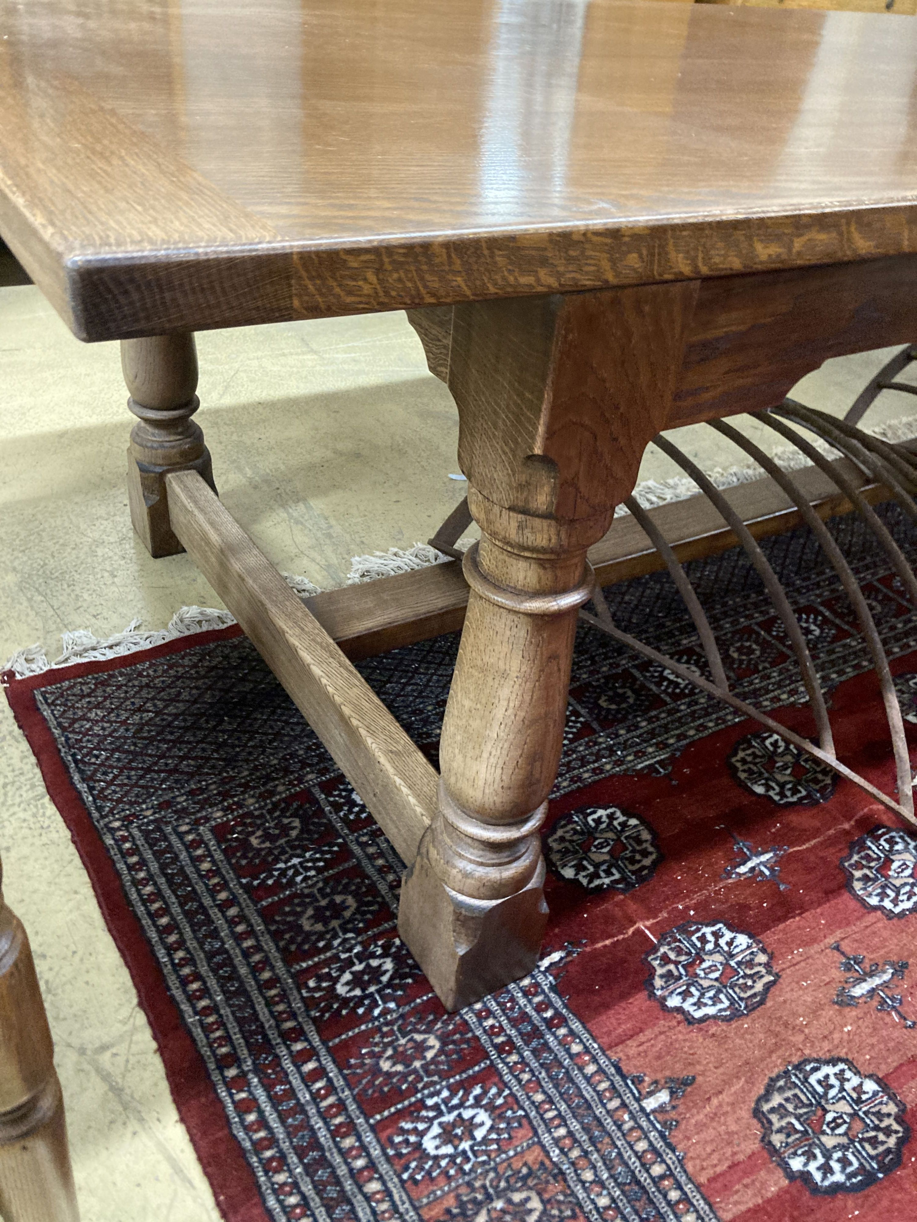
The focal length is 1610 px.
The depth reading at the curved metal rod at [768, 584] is 1.70 m.
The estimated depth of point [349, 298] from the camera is 1.06 m.
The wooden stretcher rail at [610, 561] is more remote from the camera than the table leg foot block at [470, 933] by 0.50 m.
